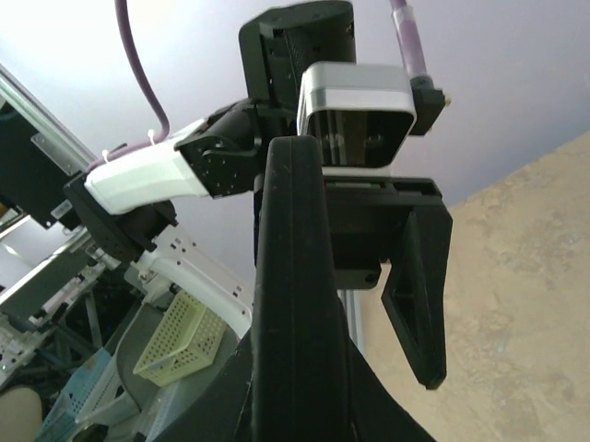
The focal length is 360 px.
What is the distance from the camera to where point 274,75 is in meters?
0.226

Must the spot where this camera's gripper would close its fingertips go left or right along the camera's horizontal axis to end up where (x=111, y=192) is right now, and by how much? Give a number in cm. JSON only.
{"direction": "left", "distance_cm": 20.6}

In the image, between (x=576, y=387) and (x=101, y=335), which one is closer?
(x=576, y=387)

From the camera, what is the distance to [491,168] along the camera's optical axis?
696 mm

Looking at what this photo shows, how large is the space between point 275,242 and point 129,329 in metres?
1.098

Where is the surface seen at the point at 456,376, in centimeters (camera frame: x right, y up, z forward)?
(19.7, -19.1, 43.5)

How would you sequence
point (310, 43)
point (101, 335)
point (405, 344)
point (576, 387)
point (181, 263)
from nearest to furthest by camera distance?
point (405, 344)
point (310, 43)
point (576, 387)
point (181, 263)
point (101, 335)

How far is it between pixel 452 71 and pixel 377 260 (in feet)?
1.795

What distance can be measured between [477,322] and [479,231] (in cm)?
18.1

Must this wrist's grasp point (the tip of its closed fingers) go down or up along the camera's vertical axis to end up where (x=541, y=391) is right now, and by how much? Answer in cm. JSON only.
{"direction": "down", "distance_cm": 14.3}

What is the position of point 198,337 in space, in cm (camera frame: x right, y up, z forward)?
(-22.4, -27.5, 83.4)

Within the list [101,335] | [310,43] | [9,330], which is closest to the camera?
[310,43]

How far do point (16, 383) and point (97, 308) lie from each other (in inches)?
31.56

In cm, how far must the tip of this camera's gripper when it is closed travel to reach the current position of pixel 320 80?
9.4

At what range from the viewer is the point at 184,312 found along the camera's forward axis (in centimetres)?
103.1

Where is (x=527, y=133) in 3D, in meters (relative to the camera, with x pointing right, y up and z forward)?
(0.428, 0.158, 0.658)

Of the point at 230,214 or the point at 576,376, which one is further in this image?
the point at 230,214

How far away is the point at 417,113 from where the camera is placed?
5.86 inches

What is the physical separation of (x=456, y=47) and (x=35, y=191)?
0.904 m

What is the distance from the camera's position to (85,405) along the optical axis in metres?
1.127

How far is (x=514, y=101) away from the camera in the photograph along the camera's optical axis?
2.083 ft

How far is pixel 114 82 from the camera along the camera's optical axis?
0.685 meters

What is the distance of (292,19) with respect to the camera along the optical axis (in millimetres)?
204

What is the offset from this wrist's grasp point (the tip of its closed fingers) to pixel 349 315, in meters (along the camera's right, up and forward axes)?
(0.098, -0.140, 0.553)

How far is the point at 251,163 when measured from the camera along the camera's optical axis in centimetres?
26.7

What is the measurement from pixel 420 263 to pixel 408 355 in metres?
0.043

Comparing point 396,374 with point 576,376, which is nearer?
point 576,376
